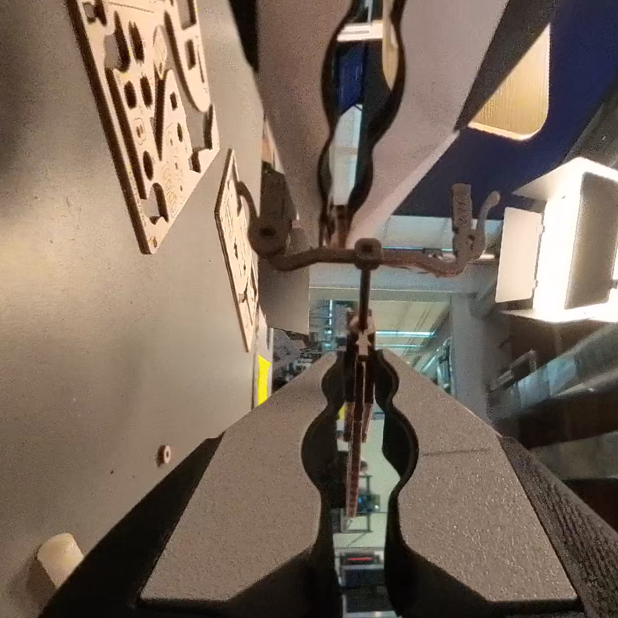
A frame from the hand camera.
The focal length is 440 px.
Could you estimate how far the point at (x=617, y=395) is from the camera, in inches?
about 142.6 inches
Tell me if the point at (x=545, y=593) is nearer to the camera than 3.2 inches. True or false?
true
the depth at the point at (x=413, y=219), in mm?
about 5122 millimetres
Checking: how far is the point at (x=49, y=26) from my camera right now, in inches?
about 6.3 inches
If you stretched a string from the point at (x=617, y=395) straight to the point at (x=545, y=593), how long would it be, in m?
about 4.596 metres
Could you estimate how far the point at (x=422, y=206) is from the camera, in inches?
about 95.6 inches
